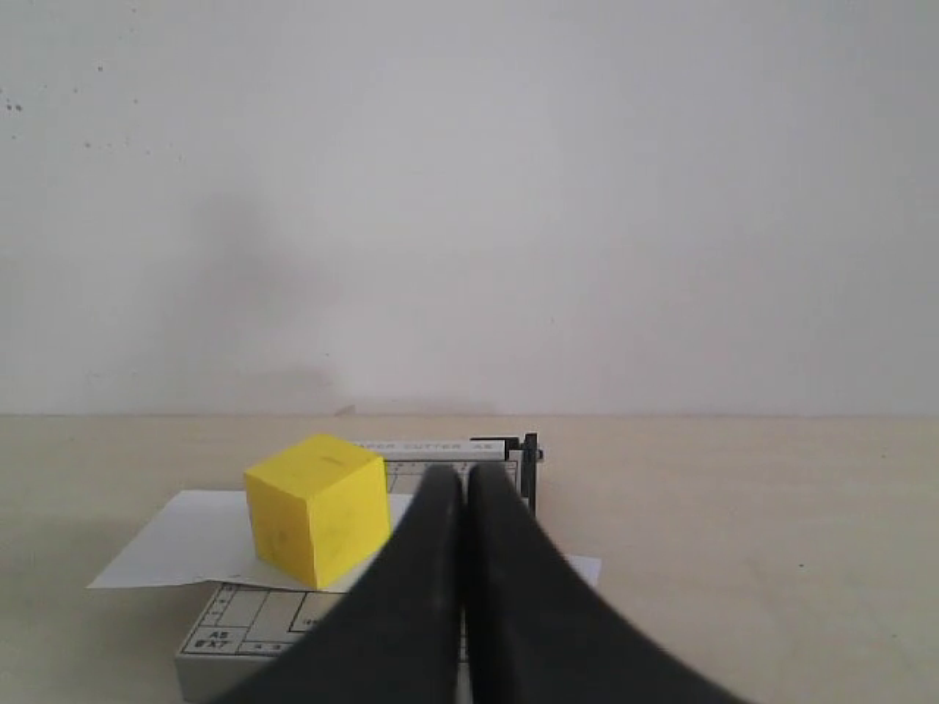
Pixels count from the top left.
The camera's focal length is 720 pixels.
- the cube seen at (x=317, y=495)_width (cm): 8.2
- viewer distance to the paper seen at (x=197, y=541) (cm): 47.7
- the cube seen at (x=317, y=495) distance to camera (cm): 40.6
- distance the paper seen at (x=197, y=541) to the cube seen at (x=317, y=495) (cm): 12.6
